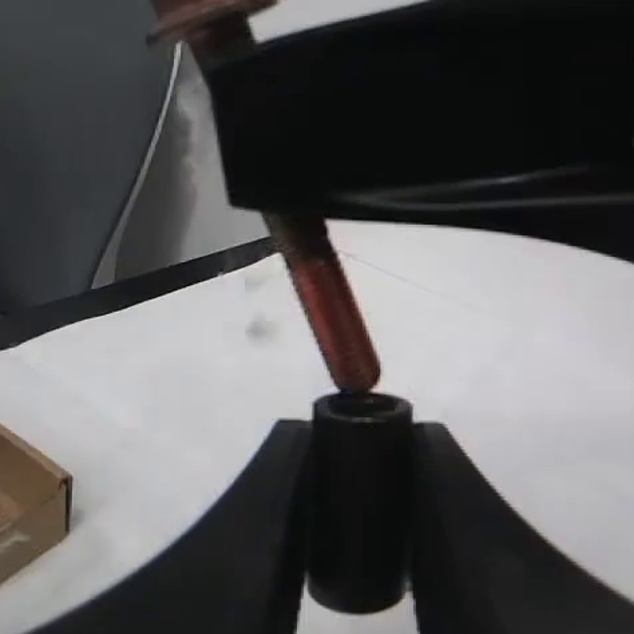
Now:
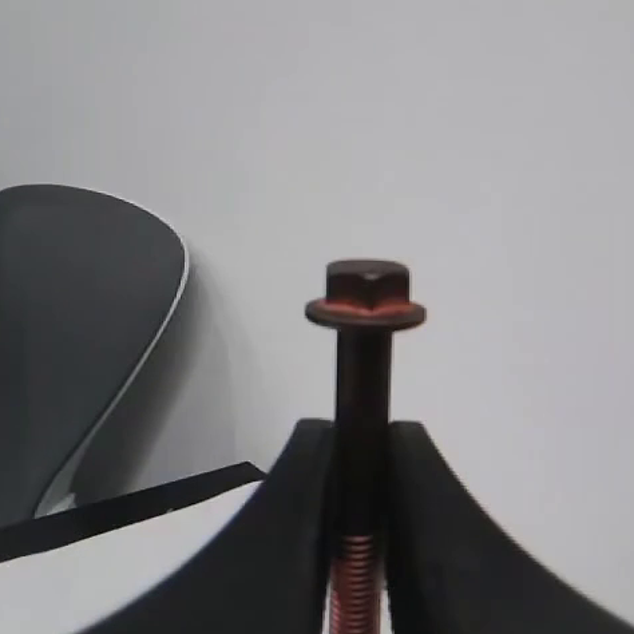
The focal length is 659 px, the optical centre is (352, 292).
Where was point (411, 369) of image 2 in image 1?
hidden
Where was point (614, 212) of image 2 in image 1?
out of view
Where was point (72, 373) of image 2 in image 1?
[87, 165]
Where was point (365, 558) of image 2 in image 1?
moved
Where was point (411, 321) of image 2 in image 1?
moved
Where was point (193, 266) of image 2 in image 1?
hidden
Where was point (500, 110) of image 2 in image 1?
out of view
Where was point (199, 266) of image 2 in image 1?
hidden
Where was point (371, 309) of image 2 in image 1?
moved
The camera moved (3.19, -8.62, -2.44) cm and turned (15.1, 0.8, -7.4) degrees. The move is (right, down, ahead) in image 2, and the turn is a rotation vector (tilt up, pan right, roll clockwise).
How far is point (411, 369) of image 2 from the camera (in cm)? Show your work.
Same point in image 1: hidden, so can't triangulate
Estimated depth ≈ 70.1 cm
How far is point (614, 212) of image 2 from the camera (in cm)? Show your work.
Same point in image 1: out of view, so can't triangulate
Estimated depth ≈ 56.3 cm
